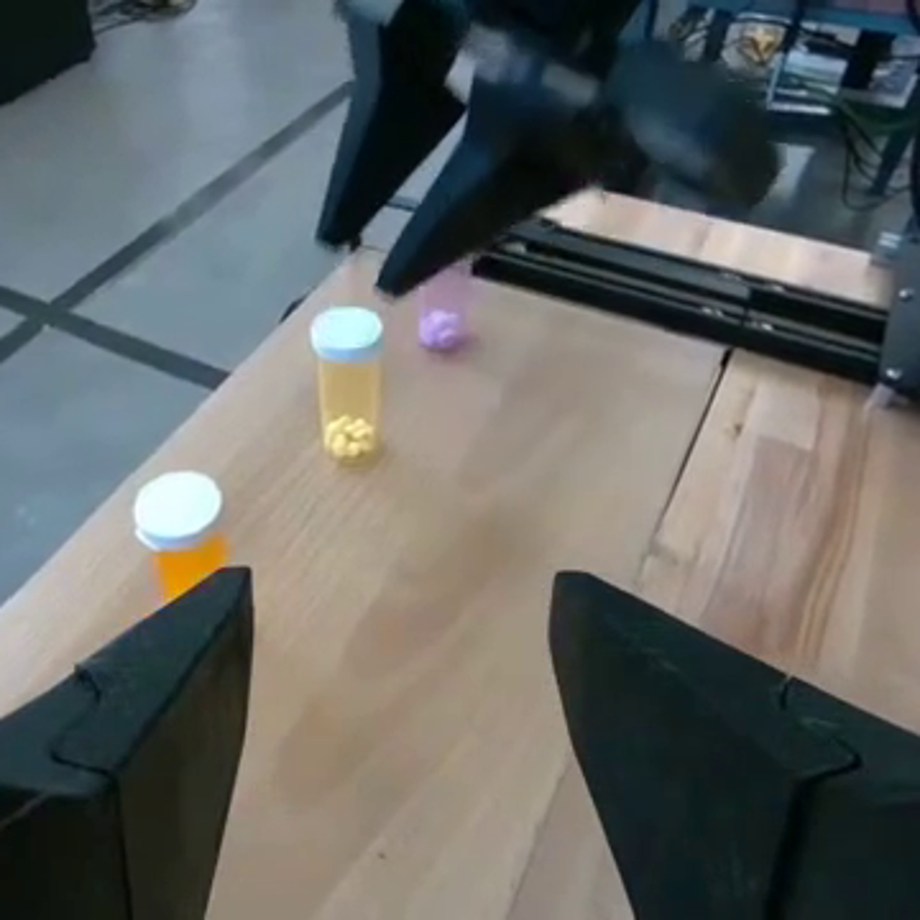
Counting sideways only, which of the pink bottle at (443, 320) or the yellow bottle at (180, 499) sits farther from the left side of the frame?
the pink bottle
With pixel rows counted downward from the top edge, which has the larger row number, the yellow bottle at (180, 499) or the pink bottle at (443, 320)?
the yellow bottle
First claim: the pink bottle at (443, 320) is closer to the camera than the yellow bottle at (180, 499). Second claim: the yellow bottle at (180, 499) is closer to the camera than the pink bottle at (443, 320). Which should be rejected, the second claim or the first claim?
the first claim
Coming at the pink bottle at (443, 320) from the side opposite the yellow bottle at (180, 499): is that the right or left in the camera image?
right
